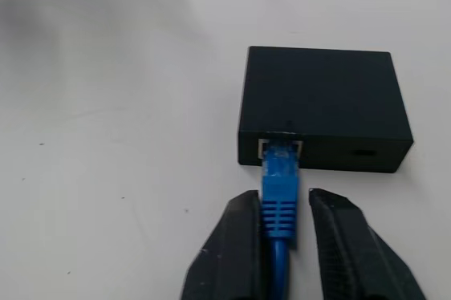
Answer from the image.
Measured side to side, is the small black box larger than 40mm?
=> Yes
